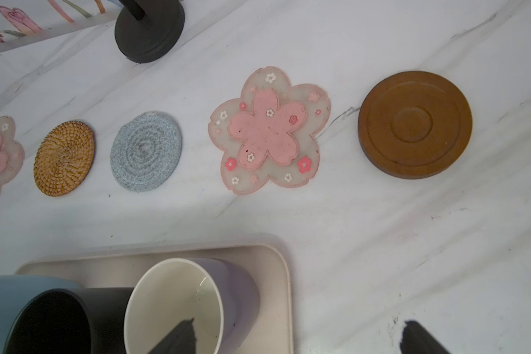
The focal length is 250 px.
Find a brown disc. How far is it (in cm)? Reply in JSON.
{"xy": [416, 118], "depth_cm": 26.4}
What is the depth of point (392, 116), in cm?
26.8
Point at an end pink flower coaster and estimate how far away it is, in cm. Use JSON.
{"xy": [264, 127], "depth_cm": 30.8}
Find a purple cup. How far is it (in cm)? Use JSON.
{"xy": [201, 289], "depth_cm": 27.6}
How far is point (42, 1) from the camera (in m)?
0.43
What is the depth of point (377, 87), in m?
0.28
